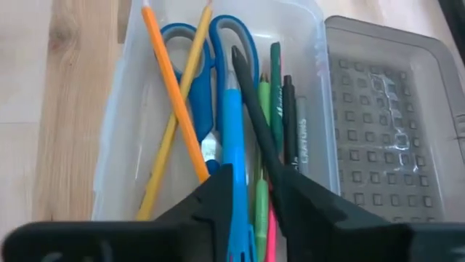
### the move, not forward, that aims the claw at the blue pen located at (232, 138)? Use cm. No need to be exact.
left 1 / up 0

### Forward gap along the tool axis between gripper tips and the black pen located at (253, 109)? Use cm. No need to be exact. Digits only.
6

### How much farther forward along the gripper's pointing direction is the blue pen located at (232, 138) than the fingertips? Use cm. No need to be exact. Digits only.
4

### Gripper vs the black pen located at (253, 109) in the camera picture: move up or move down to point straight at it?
up

